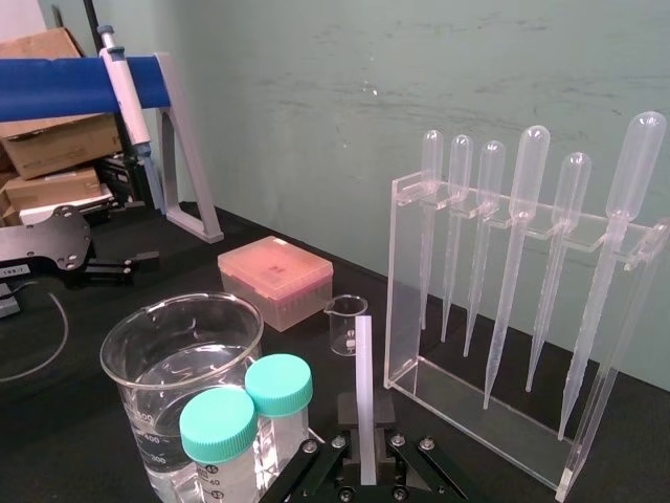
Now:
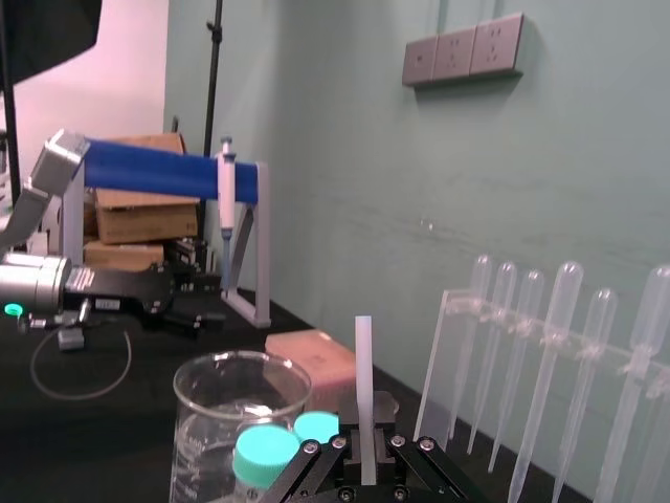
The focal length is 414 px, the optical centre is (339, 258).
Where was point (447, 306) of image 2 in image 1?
[399, 197]
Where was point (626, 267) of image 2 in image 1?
[586, 103]
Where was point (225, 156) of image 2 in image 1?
[111, 52]
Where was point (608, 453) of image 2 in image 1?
[583, 326]
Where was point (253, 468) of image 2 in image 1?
[204, 447]
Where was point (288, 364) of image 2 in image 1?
[233, 298]
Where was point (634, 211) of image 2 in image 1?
[595, 34]
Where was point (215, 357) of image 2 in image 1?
[149, 310]
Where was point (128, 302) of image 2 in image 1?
[38, 263]
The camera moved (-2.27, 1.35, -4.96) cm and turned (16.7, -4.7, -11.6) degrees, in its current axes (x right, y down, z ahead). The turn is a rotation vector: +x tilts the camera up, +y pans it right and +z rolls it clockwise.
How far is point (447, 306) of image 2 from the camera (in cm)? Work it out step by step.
In image 1: (399, 197)
Lens distortion: small
Without the rotation = (399, 197) rotated by (-16.7, 4.7, 11.6) degrees = (433, 335)
Shift in y = 335 − 306 = 29 px
Pixels from centre = 335 − 258 = 77 px
Depth = (focal length × move down − pixels from centre × move ahead) / shift = (414 × 1.35 − 77 × (-4.96)) / 29 = (558.9 − (-381.92)) / 29 = 940.82 / 29 = 32.4 cm
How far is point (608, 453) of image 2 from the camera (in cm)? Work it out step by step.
In image 1: (583, 326)
Lens distortion: small
Without the rotation = (583, 326) rotated by (-16.7, 4.7, 11.6) degrees = (629, 531)
Shift in y = 531 − 453 = 78 px
Pixels from centre = 531 − 258 = 273 px
Depth = (focal length × move down − pixels from centre × move ahead) / shift = (414 × 1.35 − 273 × (-4.96)) / 78 = (558.9 − (-1354.08)) / 78 = 1912.98 / 78 = 24.5 cm
